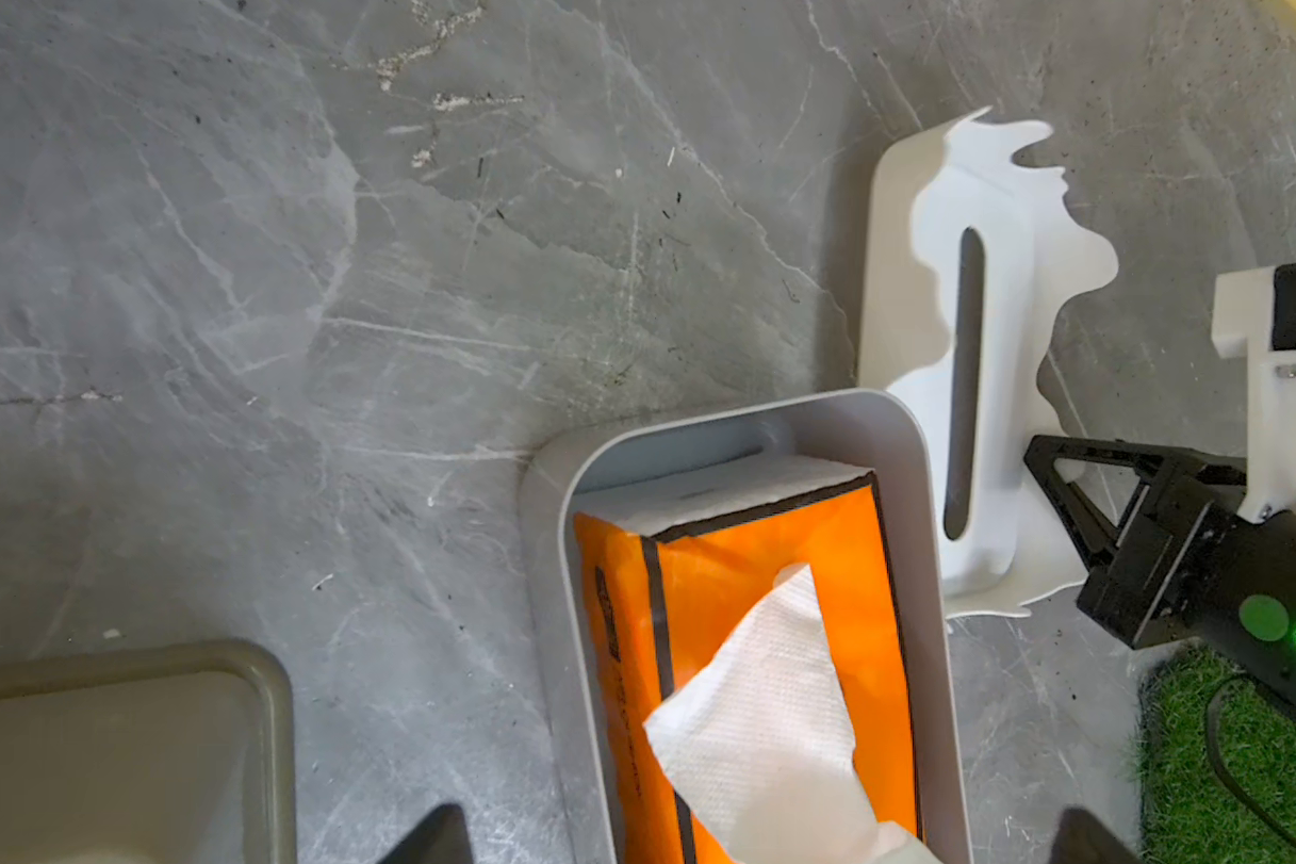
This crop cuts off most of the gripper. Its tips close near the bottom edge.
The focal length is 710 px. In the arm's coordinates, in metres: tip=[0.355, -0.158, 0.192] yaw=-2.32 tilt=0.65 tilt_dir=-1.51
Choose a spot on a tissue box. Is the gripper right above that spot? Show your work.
Tissue box: pixel (691, 539)
Spot straight below the gripper: (517, 592)
Gap right in the picture ~ 0.035 m
Gap up in the picture ~ 0.024 m
Picture right, in the arm's axes = (cos(yaw), sin(yaw)) = (cos(-2.32), sin(-2.32)) = (-0.681, -0.732)
Picture up, in the arm's axes = (-sin(yaw), cos(yaw)) = (0.732, -0.681)
Move = gap right * picture right + gap up * picture up = 0.035 * (-0.681, -0.732) + 0.024 * (0.732, -0.681) = (-0.006, -0.042) m
New position = tip + move = (0.355, -0.158) + (-0.006, -0.042) = (0.349, -0.200) m
Distance to move = sqrt((-0.006)**2 + (-0.042)**2) = 0.042 m
Lined up (within 0.02 m)? 0.042 >= 0.02, so no
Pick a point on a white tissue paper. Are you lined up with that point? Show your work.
White tissue paper: pixel (755, 739)
Spot straight below the gripper: (517, 592)
Gap right in the picture ~ 0.042 m
Gap up in the picture ~ -0.021 m
Picture right, in the arm's axes = (cos(yaw), sin(yaw)) = (cos(-2.32), sin(-2.32)) = (-0.681, -0.732)
Picture up, in the arm's axes = (-sin(yaw), cos(yaw)) = (0.732, -0.681)
Move = gap right * picture right + gap up * picture up = 0.042 * (-0.681, -0.732) + (-0.021) * (0.732, -0.681) = (-0.044, -0.016) m
New position = tip + move = (0.355, -0.158) + (-0.044, -0.016) = (0.311, -0.174) m
Distance to move = sqrt((-0.044)**2 + (-0.016)**2) = 0.047 m
Lined up (within 0.02 m)? 0.047 >= 0.02, so no
